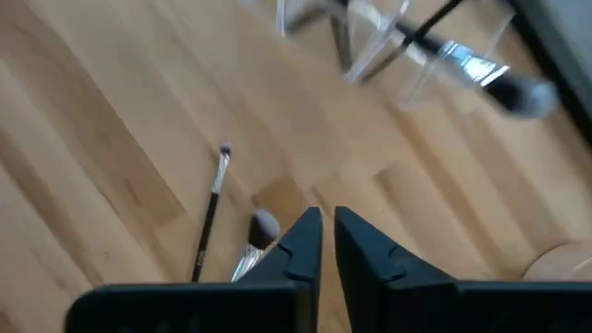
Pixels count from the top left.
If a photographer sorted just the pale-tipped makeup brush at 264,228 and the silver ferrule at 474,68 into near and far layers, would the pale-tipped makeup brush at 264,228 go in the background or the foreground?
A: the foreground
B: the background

B

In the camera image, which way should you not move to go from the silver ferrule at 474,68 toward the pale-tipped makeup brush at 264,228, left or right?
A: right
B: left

A

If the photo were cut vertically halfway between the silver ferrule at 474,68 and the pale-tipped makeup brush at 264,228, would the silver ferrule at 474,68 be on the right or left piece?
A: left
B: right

B

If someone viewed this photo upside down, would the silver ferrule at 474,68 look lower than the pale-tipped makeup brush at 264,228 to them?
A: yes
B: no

A

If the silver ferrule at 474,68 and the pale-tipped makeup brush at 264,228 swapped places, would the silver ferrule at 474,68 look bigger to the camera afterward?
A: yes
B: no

B

